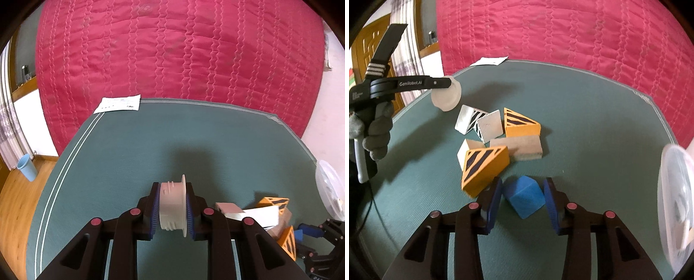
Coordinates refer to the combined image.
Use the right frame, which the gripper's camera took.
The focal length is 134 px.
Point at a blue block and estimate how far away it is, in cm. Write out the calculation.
Pixel: (524, 196)
Edges: (511, 205), (538, 185)
Apparent size = sqrt((538 - 511)^2 + (205 - 185)^2) = 34 px
Physical size ≈ 3.0 cm
Distance from the camera = focal length * physical size / apparent size = 134 * 3.0 / 34 = 11.8 cm
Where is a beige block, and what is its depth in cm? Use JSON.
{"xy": [517, 146], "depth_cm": 14.9}
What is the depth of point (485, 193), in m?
0.09
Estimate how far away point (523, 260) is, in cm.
8.3
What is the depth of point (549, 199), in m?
0.09
